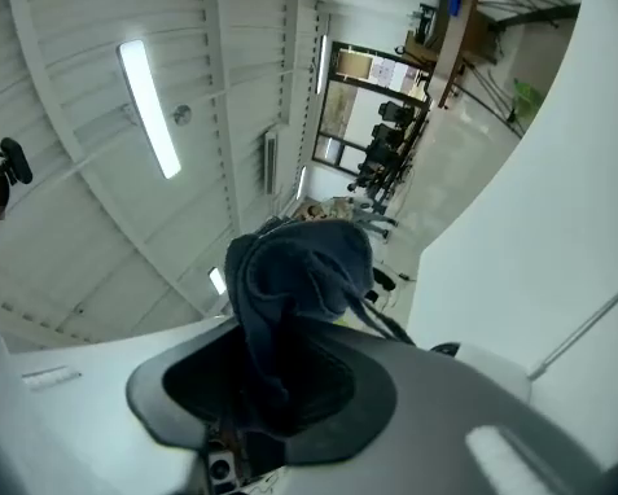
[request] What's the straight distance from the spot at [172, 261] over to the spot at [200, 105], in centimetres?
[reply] Around 226.6 cm, point to point.
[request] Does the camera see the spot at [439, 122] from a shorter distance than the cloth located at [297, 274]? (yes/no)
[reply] No.
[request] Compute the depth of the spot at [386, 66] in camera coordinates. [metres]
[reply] Approximately 3.290 m.
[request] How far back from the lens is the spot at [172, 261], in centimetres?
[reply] Its depth is about 255.6 cm.
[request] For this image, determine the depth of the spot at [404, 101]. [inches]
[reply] I'd say 147.2 in.
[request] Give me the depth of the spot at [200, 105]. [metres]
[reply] I'd estimate 1.648 m.
